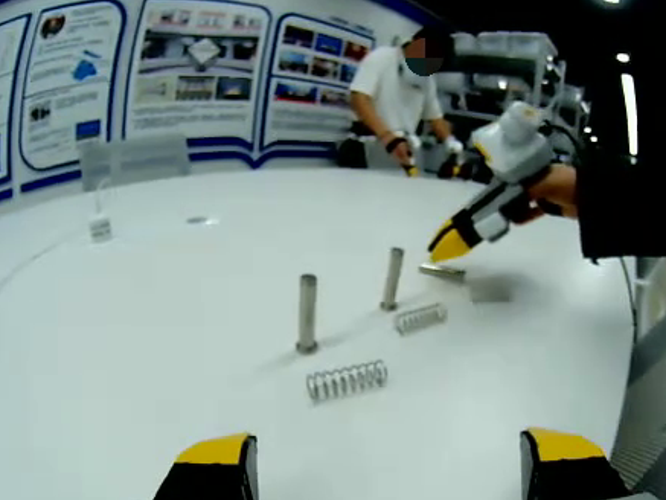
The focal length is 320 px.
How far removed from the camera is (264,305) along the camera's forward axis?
287 millimetres

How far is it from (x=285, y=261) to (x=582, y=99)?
13.312 ft

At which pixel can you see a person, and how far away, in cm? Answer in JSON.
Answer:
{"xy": [390, 87], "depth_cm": 144.3}

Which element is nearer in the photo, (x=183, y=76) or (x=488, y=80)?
(x=183, y=76)

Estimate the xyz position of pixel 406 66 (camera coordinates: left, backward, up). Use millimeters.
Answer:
(-325, -1406, 930)

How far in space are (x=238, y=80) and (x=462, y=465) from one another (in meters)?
2.44

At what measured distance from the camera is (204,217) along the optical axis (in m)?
0.54

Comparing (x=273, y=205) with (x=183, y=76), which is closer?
(x=273, y=205)

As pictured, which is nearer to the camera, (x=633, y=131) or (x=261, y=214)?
(x=261, y=214)

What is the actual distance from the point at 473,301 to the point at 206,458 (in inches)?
12.19

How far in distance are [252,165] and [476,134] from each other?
7.372 feet

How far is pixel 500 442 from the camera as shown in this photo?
149mm

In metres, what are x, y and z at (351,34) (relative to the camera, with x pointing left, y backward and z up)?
(-0.078, -2.368, 1.885)

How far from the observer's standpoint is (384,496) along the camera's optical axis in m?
0.12

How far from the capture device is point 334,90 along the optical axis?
2523 millimetres

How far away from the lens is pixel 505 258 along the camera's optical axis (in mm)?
473

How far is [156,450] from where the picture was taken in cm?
13.3

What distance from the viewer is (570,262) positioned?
0.50 m
